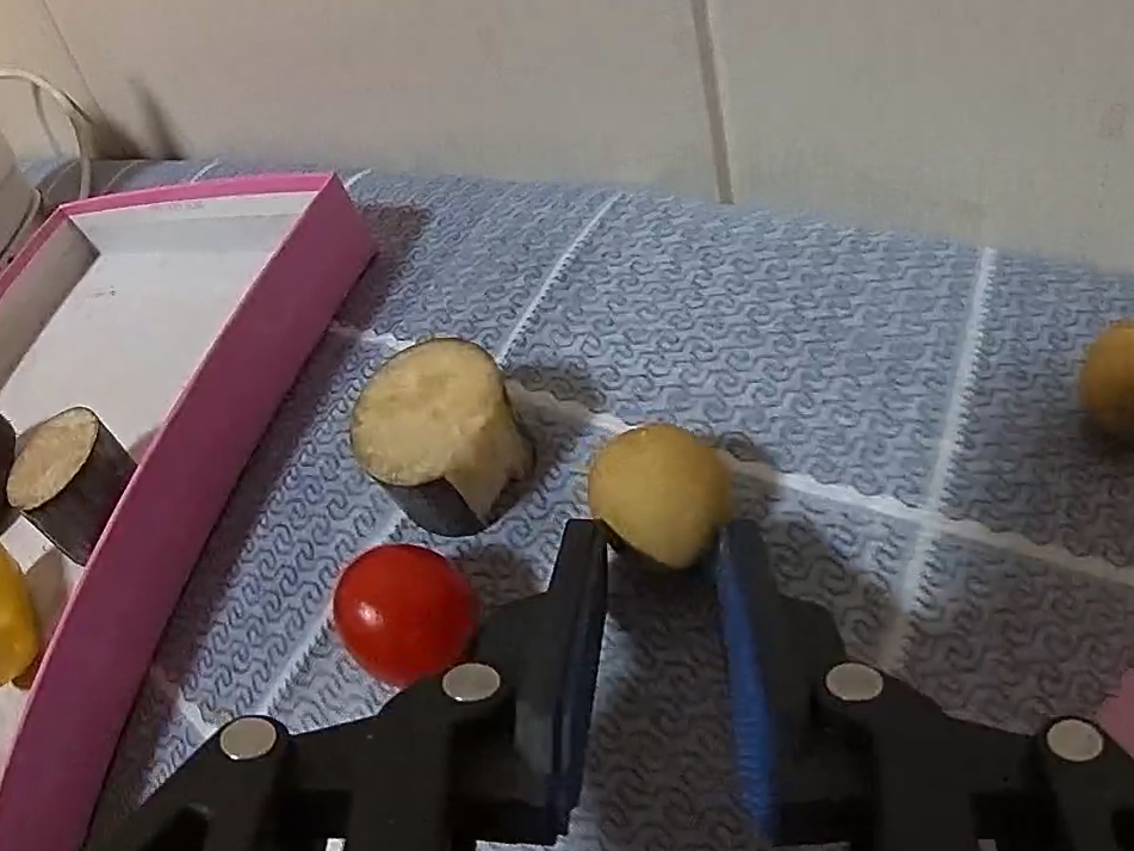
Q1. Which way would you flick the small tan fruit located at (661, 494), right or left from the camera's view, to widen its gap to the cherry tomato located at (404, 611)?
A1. right

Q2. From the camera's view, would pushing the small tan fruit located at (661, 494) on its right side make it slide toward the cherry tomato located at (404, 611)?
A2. yes

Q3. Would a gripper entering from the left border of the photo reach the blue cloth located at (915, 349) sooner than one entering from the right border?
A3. no

